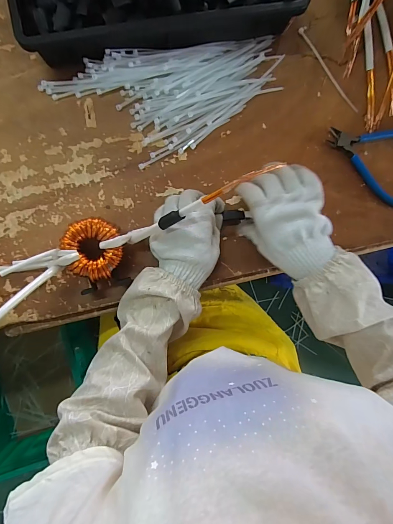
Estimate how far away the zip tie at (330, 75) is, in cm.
43.4
